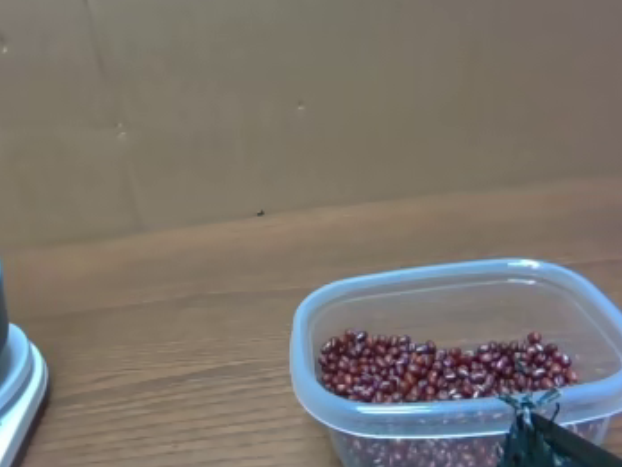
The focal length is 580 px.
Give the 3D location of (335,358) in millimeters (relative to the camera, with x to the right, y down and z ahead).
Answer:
(12, 72, 339)

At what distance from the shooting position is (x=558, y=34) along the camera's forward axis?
1.910 feet

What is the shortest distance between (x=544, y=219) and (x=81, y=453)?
43.6cm

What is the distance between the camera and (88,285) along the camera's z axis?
54.4 centimetres

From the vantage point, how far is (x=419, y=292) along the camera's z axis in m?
0.353

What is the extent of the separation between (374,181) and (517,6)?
210 millimetres

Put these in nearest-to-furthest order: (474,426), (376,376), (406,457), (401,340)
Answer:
1. (474,426)
2. (406,457)
3. (376,376)
4. (401,340)

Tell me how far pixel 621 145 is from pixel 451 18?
0.219 metres

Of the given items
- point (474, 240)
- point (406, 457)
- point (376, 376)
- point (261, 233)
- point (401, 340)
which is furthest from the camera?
point (261, 233)

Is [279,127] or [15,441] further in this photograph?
[279,127]

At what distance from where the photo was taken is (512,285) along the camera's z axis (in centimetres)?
35.2

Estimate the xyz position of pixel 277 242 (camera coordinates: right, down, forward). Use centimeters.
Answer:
(-3.5, 0.9, 58.0)

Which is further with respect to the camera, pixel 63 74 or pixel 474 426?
pixel 63 74

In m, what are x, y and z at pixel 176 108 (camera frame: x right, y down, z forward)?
(-0.142, -0.131, 0.591)

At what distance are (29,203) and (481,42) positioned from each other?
1.663ft

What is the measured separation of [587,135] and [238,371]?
0.437 metres

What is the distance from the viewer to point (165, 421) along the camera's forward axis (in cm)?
36.5

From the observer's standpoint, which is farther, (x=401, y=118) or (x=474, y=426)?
(x=401, y=118)

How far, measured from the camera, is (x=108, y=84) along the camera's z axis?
577 mm

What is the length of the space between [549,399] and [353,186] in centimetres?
40.1

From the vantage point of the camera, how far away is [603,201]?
57.8 centimetres

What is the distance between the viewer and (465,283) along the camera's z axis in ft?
1.160

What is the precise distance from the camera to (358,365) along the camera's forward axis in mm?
338
